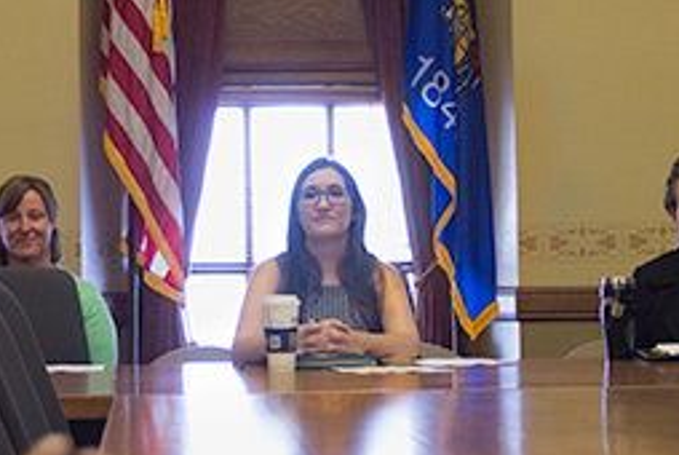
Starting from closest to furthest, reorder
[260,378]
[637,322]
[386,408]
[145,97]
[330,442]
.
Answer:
[330,442] < [386,408] < [260,378] < [637,322] < [145,97]

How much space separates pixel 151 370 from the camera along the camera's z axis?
403cm

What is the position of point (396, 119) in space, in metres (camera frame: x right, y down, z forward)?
(0.26, -0.50, 7.15)

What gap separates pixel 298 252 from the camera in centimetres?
499

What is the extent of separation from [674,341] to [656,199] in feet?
7.05

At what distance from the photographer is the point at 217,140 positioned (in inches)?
286

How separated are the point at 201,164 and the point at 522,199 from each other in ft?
4.76

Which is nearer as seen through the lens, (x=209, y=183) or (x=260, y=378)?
(x=260, y=378)

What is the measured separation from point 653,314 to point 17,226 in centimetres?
212

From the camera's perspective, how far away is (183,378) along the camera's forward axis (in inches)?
141

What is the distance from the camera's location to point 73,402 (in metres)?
3.22

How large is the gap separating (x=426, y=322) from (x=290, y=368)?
10.9ft

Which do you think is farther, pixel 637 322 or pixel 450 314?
pixel 450 314

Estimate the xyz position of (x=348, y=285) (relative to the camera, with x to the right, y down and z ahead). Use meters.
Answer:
(0.03, 0.18, 4.94)

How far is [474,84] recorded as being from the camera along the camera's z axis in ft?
22.1

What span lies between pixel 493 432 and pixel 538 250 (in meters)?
4.62

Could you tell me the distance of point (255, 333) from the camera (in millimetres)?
4666

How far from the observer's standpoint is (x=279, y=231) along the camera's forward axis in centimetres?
726

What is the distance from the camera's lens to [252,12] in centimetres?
724

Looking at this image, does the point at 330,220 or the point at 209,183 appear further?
the point at 209,183

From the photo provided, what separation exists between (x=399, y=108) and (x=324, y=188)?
232 cm

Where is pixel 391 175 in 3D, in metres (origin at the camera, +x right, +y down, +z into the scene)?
(0.24, -0.24, 7.25)

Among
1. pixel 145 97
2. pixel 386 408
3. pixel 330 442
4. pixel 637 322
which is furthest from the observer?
pixel 145 97
